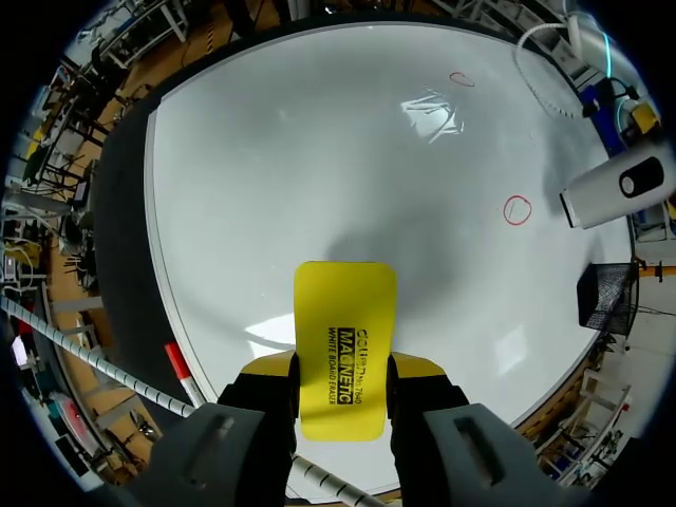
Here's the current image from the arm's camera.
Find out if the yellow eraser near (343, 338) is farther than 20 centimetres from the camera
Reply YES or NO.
NO

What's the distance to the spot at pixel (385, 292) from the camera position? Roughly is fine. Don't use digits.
ten centimetres

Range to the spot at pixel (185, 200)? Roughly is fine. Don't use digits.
seventeen centimetres

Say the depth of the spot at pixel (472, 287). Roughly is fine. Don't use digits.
seventeen centimetres

